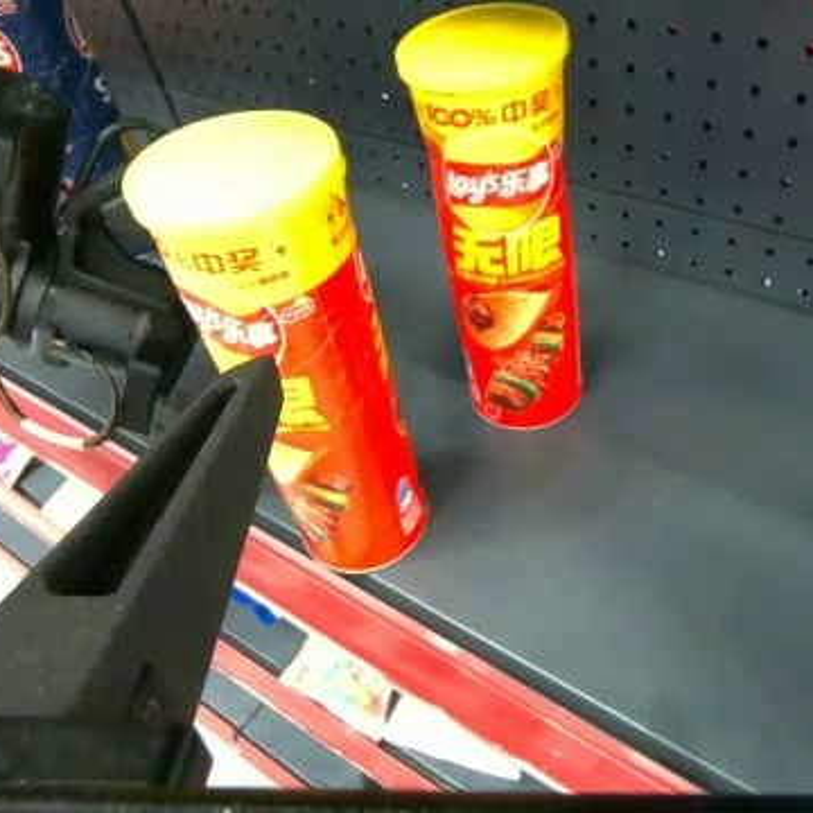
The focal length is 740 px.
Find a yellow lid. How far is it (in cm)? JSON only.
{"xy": [491, 46], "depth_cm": 27.7}
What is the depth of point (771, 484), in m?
0.380
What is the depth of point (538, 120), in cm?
28.6
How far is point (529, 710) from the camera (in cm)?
31.8
